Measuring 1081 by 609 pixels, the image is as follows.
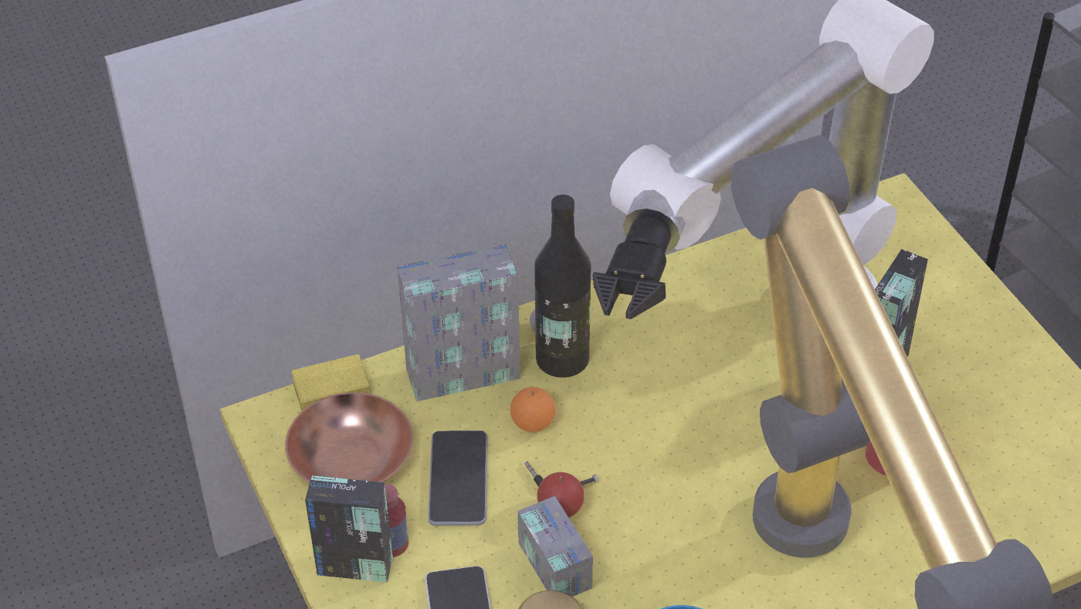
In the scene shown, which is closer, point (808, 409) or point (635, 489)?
point (808, 409)

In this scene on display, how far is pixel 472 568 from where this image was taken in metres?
2.388

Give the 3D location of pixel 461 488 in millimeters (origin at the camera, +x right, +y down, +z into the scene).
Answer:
(-105, 243, 2478)

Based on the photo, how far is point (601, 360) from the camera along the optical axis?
2643mm

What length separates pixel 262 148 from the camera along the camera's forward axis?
2633mm

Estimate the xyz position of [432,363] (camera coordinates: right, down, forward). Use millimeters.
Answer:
(-148, 80, 2545)

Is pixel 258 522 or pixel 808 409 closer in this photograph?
pixel 808 409

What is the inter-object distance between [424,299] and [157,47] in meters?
0.480

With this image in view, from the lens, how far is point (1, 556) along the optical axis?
3212mm

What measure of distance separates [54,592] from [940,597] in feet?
5.831

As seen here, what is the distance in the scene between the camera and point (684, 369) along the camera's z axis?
2631 millimetres

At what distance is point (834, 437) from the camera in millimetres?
2262

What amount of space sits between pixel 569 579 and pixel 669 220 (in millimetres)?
468

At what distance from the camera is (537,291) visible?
2529mm

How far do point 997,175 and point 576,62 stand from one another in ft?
4.570

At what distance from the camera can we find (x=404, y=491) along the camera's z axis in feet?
8.154

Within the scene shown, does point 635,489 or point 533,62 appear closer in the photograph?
point 635,489
